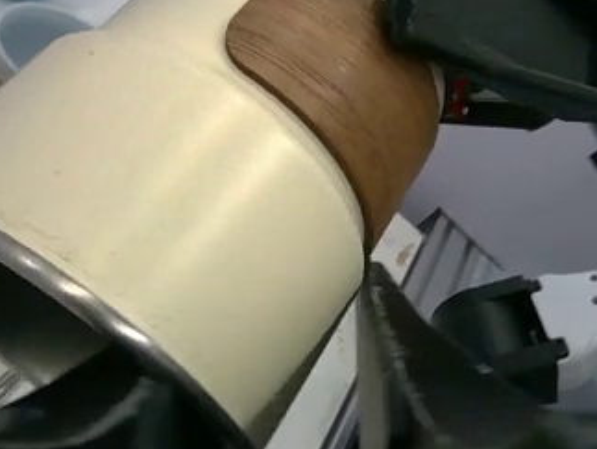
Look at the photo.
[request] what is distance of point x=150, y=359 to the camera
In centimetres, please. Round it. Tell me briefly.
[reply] Measured from the camera, point x=150, y=359 is 10 centimetres away.
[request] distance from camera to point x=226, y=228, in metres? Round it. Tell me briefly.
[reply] The camera sees point x=226, y=228 at a depth of 0.11 metres.
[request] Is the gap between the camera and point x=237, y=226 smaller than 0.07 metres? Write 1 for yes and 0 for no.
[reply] 0
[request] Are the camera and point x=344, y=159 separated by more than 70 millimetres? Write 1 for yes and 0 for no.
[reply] 1
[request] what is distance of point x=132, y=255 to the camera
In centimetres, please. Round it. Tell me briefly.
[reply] Along the camera's viewing axis, point x=132, y=255 is 10 centimetres out.
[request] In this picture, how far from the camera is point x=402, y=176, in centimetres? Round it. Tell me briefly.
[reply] From the viewpoint of this photo, point x=402, y=176 is 14 centimetres away.
